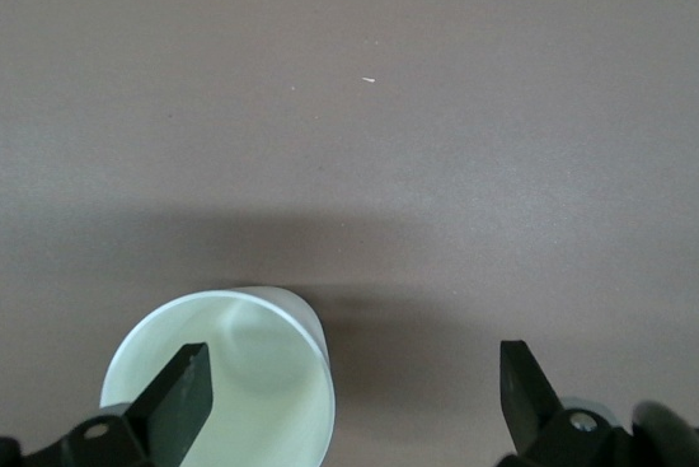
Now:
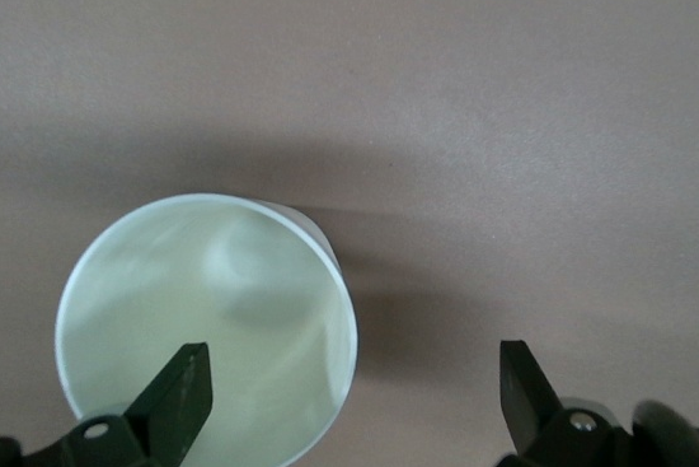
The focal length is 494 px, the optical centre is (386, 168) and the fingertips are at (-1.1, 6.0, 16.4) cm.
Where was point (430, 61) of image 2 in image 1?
[384, 152]
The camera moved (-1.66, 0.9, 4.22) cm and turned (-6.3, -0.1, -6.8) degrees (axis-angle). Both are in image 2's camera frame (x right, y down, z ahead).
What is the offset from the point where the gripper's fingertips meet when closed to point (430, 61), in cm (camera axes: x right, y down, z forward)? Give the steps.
Match in image 1: (384, 152)
Lens distortion: small
Corrected for the turn = (384, 152) rotated by (6.3, 0.1, 6.8) degrees = (390, 97)
Shift in x = 390 - 430 = -40 px
Pixels from centre = 390 - 386 = 4 px
Depth = (focal length * move right - pixels from centre * move ahead) / shift = (494 * (-1.66) - 4 * 4.22) / (-40) = (-820.04 - 16.88) / (-40) = -836.92 / (-40) = 20.9 cm
Right of the camera = (x - centre x) * depth / focal length = (430 - 386) * 20.9 / 494 = 1.9 cm
Down from the camera = (y - centre y) * depth / focal length = (61 - 168) * 20.9 / 494 = -4.5 cm
From the fingertips = (right, down, depth) - fingertips = (1.9, -4.5, 20.9) - (-1.1, 6.0, 16.4) = (3.0, -10.5, 4.5) cm
Between the fingers? no
